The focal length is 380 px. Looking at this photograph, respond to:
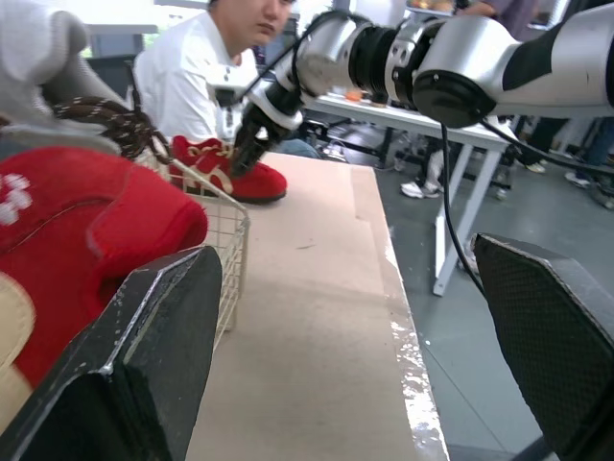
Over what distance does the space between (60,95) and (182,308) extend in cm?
14.4

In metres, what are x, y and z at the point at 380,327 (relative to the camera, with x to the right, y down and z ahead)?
(0.063, 0.087, 0.343)

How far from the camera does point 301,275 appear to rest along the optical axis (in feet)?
1.29

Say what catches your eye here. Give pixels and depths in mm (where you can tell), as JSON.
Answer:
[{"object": "white shirt", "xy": [191, 77], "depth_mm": 843}, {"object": "bare grey floor", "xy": [537, 210]}]

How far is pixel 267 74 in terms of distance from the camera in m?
0.42

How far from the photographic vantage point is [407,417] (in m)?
0.27

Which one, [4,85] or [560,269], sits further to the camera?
[4,85]

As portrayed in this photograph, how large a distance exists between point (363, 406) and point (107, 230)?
226 mm

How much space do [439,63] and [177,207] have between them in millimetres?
245

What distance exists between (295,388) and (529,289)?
23.0 centimetres

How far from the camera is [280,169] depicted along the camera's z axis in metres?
0.63

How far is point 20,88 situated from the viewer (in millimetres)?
147

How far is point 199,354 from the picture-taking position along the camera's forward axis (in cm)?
7.8

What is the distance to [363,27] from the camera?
0.34m

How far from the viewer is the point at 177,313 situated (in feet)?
0.22

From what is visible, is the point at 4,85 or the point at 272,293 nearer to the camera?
the point at 4,85

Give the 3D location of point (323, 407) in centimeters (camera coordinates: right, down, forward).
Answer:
(0.9, 12.2, 26.4)
